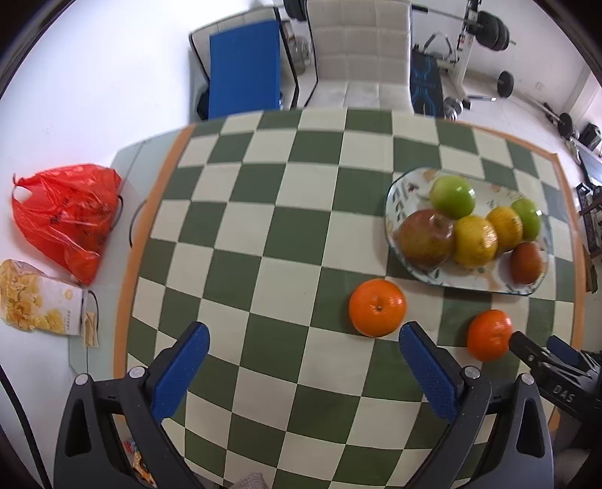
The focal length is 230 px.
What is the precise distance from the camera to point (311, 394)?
0.246m

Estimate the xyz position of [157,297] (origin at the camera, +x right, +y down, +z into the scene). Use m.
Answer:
(-0.241, 0.070, 0.323)

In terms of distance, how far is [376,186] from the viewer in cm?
29.8

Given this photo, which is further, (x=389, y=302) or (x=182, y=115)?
(x=182, y=115)

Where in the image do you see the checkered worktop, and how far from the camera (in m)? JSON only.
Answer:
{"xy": [263, 233], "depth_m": 0.312}

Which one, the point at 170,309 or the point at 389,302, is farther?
the point at 170,309

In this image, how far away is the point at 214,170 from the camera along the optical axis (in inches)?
14.31

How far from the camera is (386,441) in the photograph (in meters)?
0.208

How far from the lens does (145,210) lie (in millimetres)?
380

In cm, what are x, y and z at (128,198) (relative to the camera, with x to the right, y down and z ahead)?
(-40.4, -13.4, 41.1)

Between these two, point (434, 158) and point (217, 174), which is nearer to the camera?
point (434, 158)

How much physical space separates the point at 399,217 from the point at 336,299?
0.128m

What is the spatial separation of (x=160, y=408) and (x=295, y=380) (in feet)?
0.737

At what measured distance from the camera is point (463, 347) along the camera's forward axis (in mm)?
222

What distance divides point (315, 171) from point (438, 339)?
28.3 cm

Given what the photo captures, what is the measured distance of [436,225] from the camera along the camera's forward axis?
0.207 meters

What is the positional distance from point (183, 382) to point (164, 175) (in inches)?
17.75

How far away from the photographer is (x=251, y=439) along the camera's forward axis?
240mm
